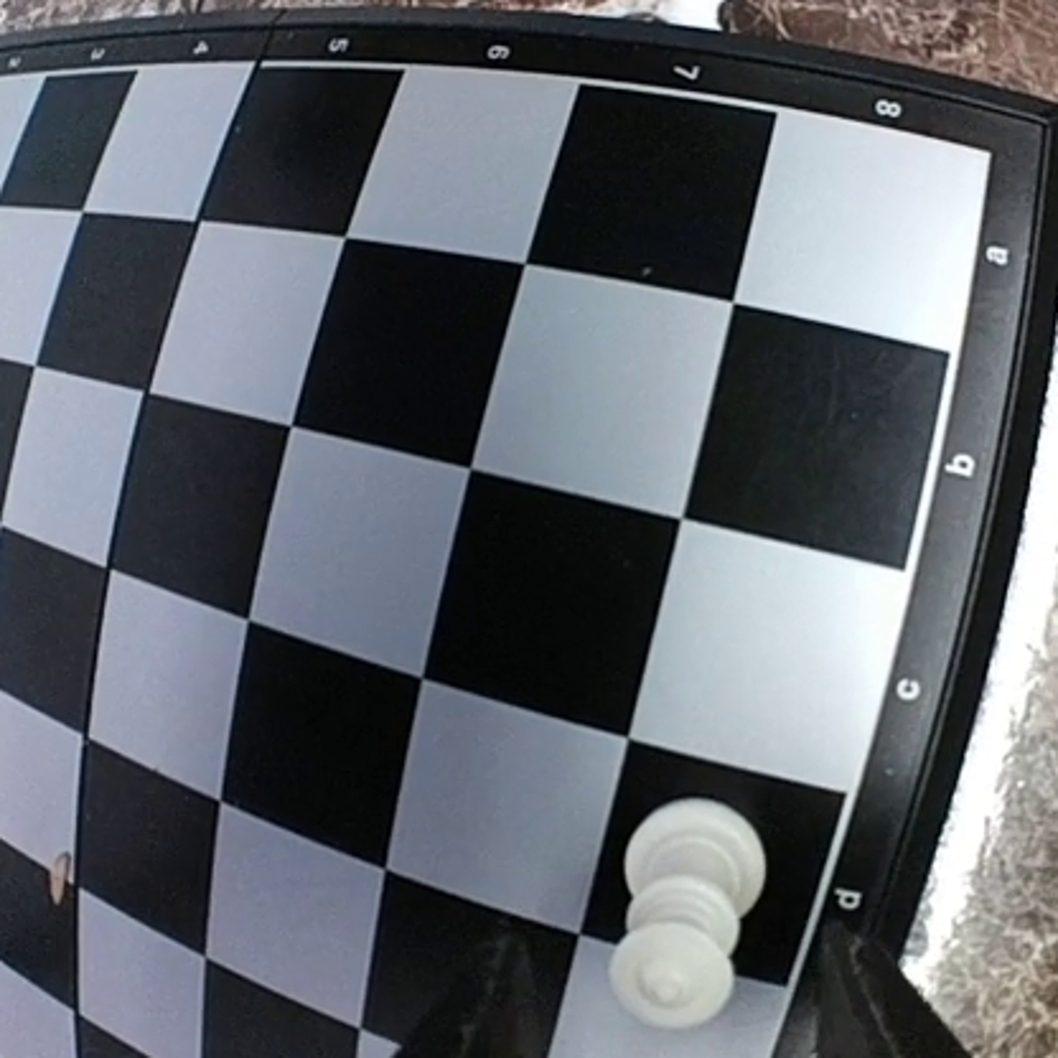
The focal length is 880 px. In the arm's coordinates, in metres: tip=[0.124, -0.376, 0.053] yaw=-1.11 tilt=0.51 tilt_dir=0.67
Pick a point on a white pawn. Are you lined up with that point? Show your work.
White pawn: at (695, 860)
Going straight down, the gripper lands at: (676, 978)
Error right in the image ≈ 0.001 m
Error up in the image ≈ 0.012 m
Image right, in the arm's axes = (cos(yaw), sin(yaw)) = (cos(-1.11), sin(-1.11)) = (0.445, -0.896)
Image up, in the arm's axes = (-sin(yaw), cos(yaw)) = (0.896, 0.445)
Move = error right × image right + error up × image up = 0.001 × (0.445, -0.896) + 0.012 × (0.896, 0.445) = (0.011, 0.004) m
Goal = tip + move = (0.124, -0.376) + (0.011, 0.004) = (0.135, -0.372) m
Distance to move = √(0.011² + 0.004²) = 0.012 m
Lined up (within 0.02 m)? 0.012 < 0.02, so yes
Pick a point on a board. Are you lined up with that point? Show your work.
Board: at (425, 459)
Going straight down, the gripper lands at: (676, 978)
Error right in the image ≈ -0.039 m
Error up in the image ≈ 0.065 m
Image right, in the arm's axes = (cos(yaw), sin(yaw)) = (cos(-1.11), sin(-1.11)) = (0.445, -0.896)
Image up, in the arm's axes = (-sin(yaw), cos(yaw)) = (0.896, 0.445)
Move = error right × image right + error up × image up = -0.039 × (0.445, -0.896) + 0.065 × (0.896, 0.445) = (0.041, 0.064) m
Goal = tip + move = (0.124, -0.376) + (0.041, 0.064) = (0.165, -0.312) m
Distance to move = √(0.041² + 0.064²) = 0.076 m
Lined up (within 0.02 m)? 0.076 ≥ 0.02, so no
